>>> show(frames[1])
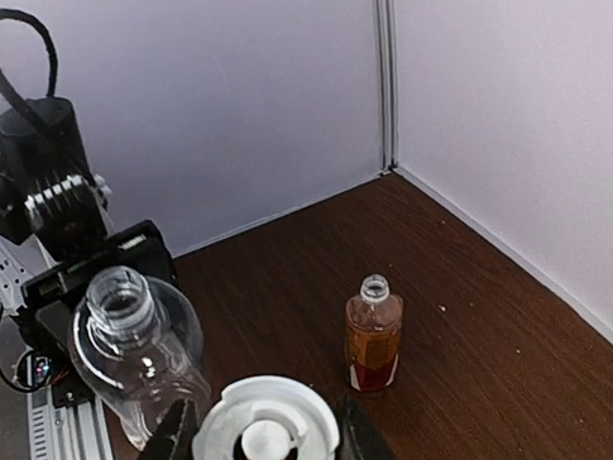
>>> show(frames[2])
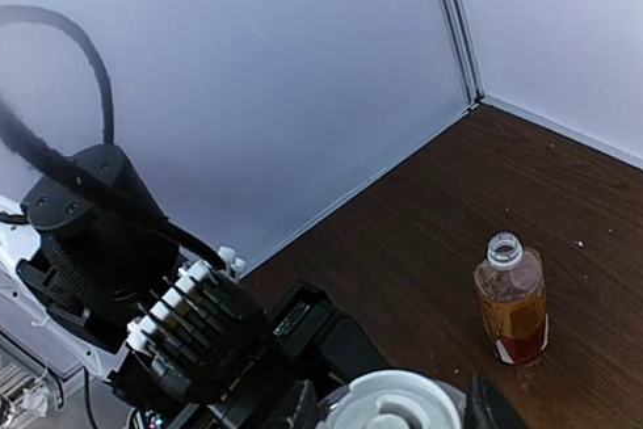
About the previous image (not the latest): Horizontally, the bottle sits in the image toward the left.
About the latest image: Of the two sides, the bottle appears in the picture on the right.
